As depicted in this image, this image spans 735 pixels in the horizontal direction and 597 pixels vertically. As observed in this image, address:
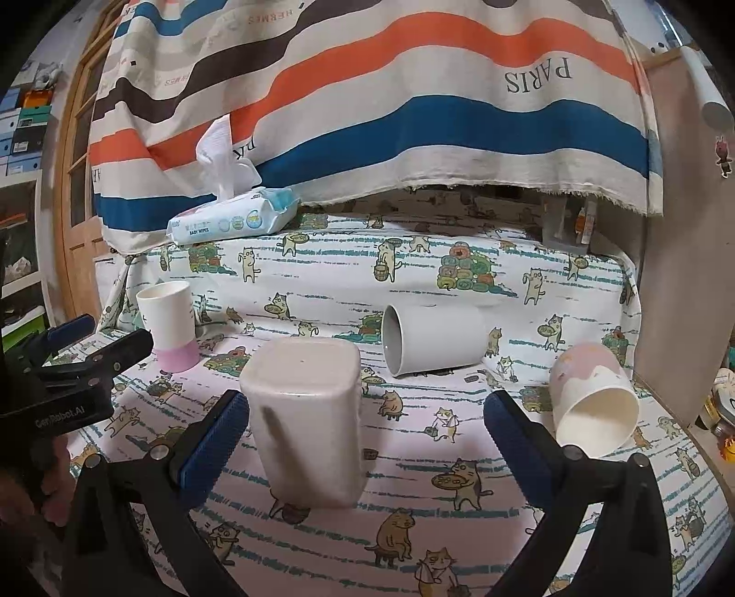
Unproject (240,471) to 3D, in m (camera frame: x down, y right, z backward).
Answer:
(0.127, -0.100, -0.179)

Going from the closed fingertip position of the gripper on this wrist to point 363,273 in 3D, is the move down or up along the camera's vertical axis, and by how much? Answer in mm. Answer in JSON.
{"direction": "up", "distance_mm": 81}

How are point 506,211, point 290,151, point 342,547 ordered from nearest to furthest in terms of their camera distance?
point 342,547
point 290,151
point 506,211

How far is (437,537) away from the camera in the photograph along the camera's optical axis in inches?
5.19

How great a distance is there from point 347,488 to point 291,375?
8.5 centimetres

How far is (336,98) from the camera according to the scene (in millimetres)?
317

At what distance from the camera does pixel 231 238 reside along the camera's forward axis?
1.248ft

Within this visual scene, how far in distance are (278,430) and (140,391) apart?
0.854 feet

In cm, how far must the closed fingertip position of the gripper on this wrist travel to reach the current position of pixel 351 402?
1.5

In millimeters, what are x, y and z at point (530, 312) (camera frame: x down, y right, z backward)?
(4, 223, -340)

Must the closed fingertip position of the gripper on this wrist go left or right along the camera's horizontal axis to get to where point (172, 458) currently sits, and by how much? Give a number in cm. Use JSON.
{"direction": "left", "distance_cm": 5.8}

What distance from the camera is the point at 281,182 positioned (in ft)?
1.378

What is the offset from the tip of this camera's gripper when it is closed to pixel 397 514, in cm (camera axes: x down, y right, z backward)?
(10.1, 1.9, -2.3)

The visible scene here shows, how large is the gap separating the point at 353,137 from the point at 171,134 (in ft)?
1.124

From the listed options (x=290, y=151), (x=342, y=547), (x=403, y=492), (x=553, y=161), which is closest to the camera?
(x=342, y=547)

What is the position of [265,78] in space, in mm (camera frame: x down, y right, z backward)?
(-396, -174, -340)

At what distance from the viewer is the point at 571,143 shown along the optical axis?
0.214 meters

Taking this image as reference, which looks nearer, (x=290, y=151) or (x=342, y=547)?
(x=342, y=547)

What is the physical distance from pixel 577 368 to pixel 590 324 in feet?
0.649

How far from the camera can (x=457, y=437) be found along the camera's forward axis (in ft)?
0.724

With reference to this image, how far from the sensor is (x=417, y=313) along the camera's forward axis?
0.971 feet

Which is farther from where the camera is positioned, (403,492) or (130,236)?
(130,236)

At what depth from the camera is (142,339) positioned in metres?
0.136

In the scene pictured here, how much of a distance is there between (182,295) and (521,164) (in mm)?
463

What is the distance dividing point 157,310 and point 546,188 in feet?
1.636

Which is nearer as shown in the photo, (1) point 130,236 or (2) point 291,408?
(2) point 291,408

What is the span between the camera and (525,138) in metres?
0.282
